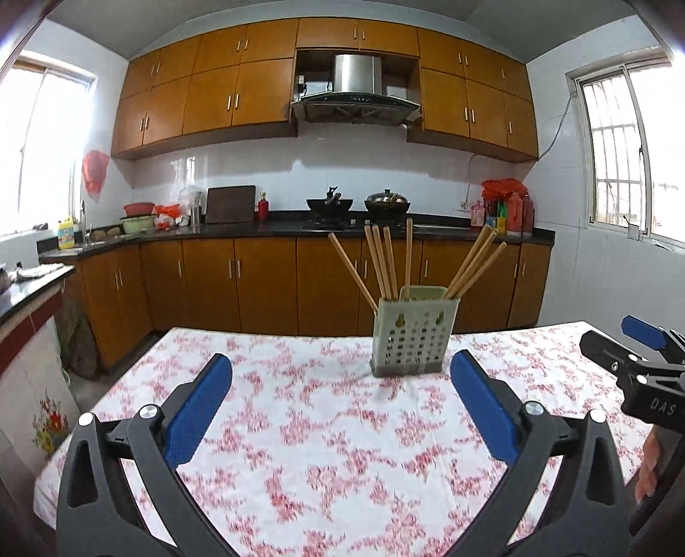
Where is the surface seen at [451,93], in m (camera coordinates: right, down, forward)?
(0.800, -1.350, 1.454)

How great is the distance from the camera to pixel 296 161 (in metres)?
1.888

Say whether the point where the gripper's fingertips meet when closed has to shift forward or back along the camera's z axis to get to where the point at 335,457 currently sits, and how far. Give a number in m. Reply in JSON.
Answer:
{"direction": "forward", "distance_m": 0.128}

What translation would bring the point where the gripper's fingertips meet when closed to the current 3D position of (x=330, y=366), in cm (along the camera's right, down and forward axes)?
(-1.9, 12.0, 31.5)

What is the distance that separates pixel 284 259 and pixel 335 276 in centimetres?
31.9

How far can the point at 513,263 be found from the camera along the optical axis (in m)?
1.596

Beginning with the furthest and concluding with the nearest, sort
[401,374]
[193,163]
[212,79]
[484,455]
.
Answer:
[193,163] > [212,79] > [401,374] > [484,455]

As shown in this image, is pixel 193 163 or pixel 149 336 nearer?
pixel 149 336

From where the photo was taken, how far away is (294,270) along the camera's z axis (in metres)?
1.530

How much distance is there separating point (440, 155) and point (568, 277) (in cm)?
141.7

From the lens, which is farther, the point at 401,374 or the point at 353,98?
the point at 353,98

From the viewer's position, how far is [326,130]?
1838mm

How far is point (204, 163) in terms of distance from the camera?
6.026 ft

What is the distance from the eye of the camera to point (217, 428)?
0.277m

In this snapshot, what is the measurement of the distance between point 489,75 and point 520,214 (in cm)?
119.0

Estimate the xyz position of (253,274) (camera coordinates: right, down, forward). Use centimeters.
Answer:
(-52.6, -2.5, 152.1)

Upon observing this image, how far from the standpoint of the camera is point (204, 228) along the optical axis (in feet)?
5.516

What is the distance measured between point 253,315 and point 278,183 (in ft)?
3.382

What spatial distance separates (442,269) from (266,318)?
1.154 m

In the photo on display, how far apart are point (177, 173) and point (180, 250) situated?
36.31 inches

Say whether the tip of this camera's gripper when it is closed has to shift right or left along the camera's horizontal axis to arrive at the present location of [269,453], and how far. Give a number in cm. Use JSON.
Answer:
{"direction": "left", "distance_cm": 8.4}

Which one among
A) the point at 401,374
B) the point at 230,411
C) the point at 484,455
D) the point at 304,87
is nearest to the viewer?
the point at 484,455

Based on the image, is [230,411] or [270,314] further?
[270,314]

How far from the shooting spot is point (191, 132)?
1.433 m

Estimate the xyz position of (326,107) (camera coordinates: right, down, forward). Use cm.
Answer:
(-10.0, -114.5, 150.7)

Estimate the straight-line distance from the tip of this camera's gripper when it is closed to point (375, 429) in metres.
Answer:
0.242

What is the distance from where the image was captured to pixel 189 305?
1.547 meters
